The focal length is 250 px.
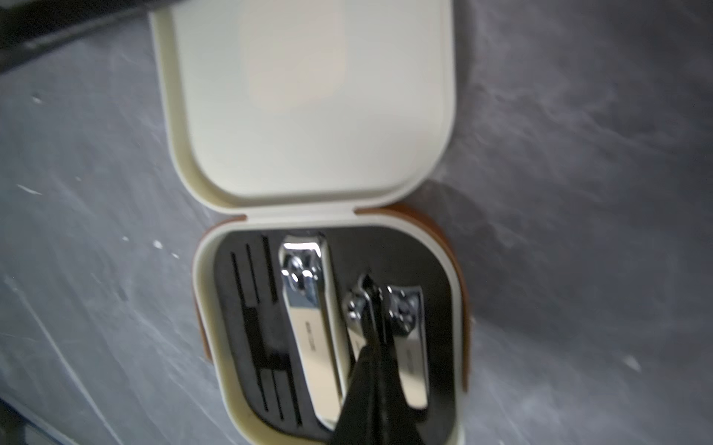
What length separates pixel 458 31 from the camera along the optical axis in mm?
79

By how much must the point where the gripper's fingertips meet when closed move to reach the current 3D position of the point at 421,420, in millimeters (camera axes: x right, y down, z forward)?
(22, 22, 2)

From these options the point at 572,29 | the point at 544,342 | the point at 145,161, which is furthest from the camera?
the point at 145,161

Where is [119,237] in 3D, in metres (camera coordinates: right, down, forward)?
(-0.131, 0.010, 0.135)

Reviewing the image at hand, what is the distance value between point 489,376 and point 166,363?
0.18 m

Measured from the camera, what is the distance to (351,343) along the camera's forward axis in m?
0.10

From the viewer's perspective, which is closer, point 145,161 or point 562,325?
point 562,325

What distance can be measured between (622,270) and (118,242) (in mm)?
227

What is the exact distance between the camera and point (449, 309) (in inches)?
3.33

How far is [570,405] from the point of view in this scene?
0.10 m

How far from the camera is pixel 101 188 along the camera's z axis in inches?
5.11

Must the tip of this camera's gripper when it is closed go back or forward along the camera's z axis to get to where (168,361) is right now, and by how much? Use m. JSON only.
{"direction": "forward", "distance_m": 0.052}

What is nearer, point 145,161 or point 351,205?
point 351,205

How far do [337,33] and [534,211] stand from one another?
0.287 feet

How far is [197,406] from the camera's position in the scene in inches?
5.90

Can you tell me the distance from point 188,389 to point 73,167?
0.13m

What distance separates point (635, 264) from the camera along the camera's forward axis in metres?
0.08

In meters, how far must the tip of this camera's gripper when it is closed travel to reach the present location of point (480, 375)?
0.05

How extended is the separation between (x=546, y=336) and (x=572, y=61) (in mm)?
89

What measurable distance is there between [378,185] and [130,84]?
4.70 inches

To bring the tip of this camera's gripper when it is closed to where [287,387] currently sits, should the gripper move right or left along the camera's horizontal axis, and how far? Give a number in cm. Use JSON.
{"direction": "left", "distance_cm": 3.3}

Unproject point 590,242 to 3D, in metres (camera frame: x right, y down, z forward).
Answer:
(0.078, 0.008, 0.086)

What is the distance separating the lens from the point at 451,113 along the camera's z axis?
8.4 centimetres

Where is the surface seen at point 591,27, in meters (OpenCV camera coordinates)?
(0.068, -0.053, 0.074)

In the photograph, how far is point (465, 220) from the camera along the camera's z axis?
9.2 centimetres

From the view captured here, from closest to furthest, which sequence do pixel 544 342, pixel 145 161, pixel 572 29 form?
pixel 572 29 < pixel 544 342 < pixel 145 161

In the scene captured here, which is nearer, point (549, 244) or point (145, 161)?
point (549, 244)
